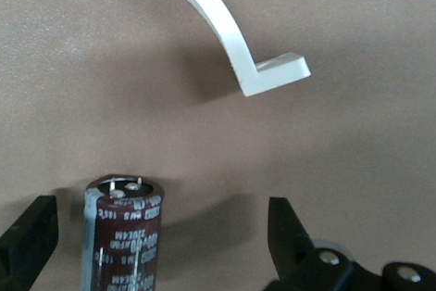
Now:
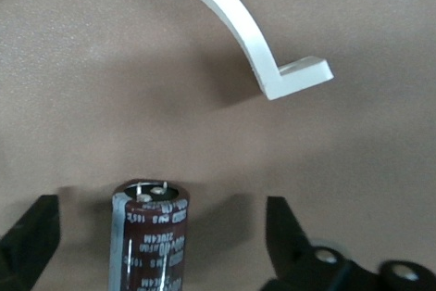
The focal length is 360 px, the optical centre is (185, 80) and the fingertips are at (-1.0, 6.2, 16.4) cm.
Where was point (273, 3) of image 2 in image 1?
out of view
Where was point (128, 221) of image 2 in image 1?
[99, 218]
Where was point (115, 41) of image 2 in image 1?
[91, 33]
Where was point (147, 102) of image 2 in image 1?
[124, 96]
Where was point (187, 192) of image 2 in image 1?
[162, 188]
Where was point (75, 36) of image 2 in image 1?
[50, 28]
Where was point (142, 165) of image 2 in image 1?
[118, 160]
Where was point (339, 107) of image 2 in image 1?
[317, 105]
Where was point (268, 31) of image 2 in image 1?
[248, 26]
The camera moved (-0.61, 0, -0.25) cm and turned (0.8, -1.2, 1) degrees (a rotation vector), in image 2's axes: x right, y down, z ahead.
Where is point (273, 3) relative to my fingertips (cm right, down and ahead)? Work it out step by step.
Match in image 1: out of view, so can't triangulate
Depth: about 15.4 cm
Right of the camera = (x - centre x) * depth / focal length = (273 - 185) * 15.4 / 360 = 3.8 cm
Down from the camera = (y - centre y) * depth / focal length = (3 - 80) * 15.4 / 360 = -3.3 cm
From the fingertips = (right, down, depth) - fingertips = (3.8, -3.3, 15.4) - (-1.0, 6.2, 16.4) = (4.8, -9.5, -1.0) cm
Is that point where the fingertips would close? no
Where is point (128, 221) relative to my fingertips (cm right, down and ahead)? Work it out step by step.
Match in image 1: (99, 218)
Lens distortion: small
Without the rotation = (99, 218) rotated by (-0.8, 1.2, -1) degrees = (109, 225)
Shift in x = 109 - 128 = -19 px
Pixels from centre = 109 - 185 = -76 px
Depth = (focal length * move right - pixels from centre * move ahead) / shift = (360 * (-0.61) - (-76) * (-0.25)) / (-19) = (-219.6 - 19) / (-19) = -238.6 / (-19) = 12.6 cm
Right of the camera = (x - centre x) * depth / focal length = (128 - 185) * 12.6 / 360 = -2.0 cm
Down from the camera = (y - centre y) * depth / focal length = (221 - 80) * 12.6 / 360 = 4.9 cm
From the fingertips = (right, down, depth) - fingertips = (-2.0, 4.9, 12.6) - (-1.0, 6.2, 16.4) = (-1.0, -1.3, -3.8) cm
Is that point where the fingertips would close? maybe
